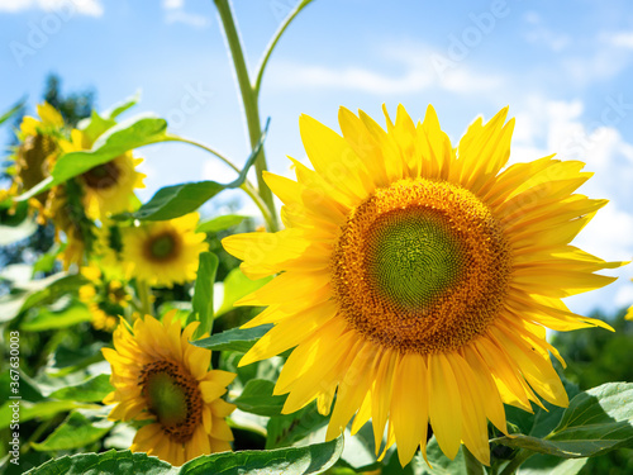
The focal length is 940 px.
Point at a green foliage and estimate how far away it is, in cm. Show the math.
Position in the image: (190, 194)
Opposite edges: (122, 217), (261, 146)
Size in pixels = √((261 - 122)² + (217 - 146)²) = 156 px
Physical size ≈ 10.9 cm
Depth = focal length · physical size / size in pixels = 940 · 10.9 / 156 = 65.7 cm
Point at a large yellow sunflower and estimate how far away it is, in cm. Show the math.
Position in the image: (420, 278)
Opposite edges: (250, 323), (603, 202)
Size in pixels = √((603 - 250)² + (323 - 202)²) = 373 px
Physical size ≈ 22.7 cm
Depth = focal length · physical size / size in pixels = 940 · 22.7 / 373 = 57.2 cm
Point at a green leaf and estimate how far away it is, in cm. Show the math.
Position in the image: (104, 150)
Opposite edges: (17, 198), (163, 119)
Size in pixels = √((163 - 17)² + (198 - 119)²) = 166 px
Physical size ≈ 12.9 cm
Depth = focal length · physical size / size in pixels = 940 · 12.9 / 166 = 73.0 cm
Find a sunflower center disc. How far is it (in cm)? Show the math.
Position in the image: (420, 266)
Opposite edges: (333, 285), (508, 248)
Size in pixels = √((508 - 333)² + (285 - 248)²) = 179 px
Physical size ≈ 11.0 cm
Depth = focal length · physical size / size in pixels = 940 · 11.0 / 179 = 57.8 cm
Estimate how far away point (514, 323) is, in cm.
57.0
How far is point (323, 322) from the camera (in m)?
0.581
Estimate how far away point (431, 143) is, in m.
0.563
